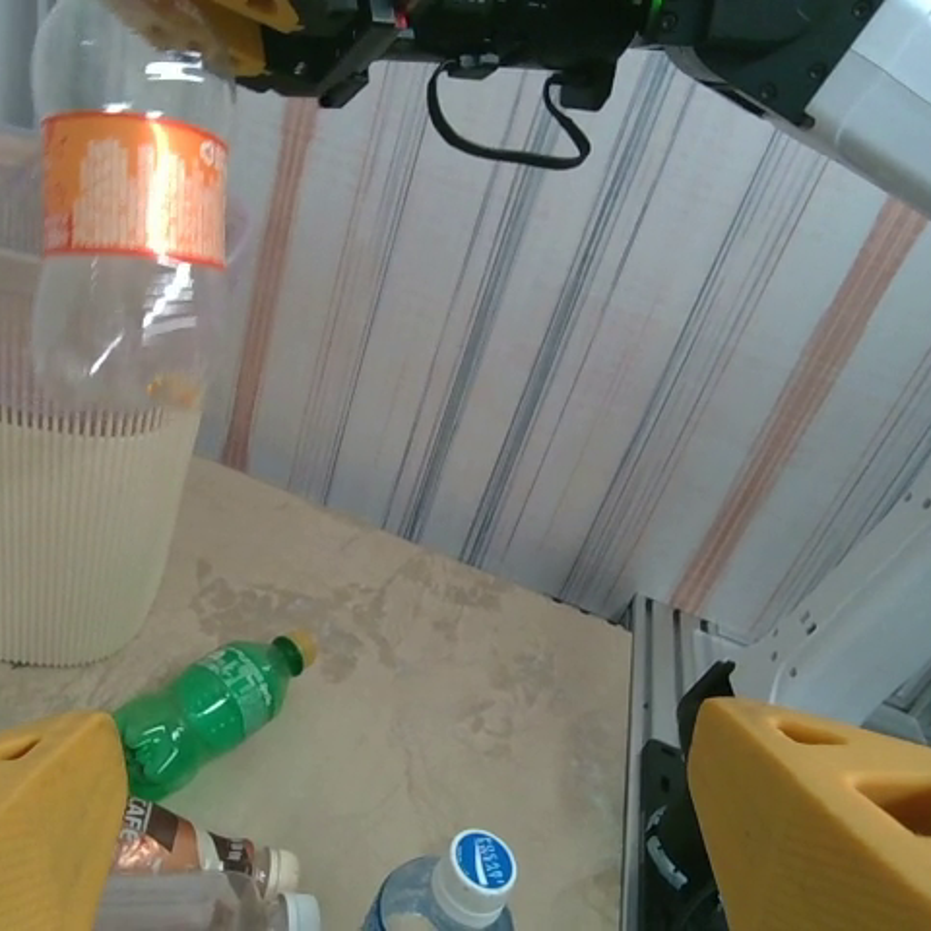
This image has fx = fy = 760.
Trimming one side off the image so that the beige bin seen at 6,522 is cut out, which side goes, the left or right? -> left
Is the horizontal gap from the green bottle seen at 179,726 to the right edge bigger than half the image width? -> yes
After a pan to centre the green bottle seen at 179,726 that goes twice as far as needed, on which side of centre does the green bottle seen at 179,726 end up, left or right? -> right
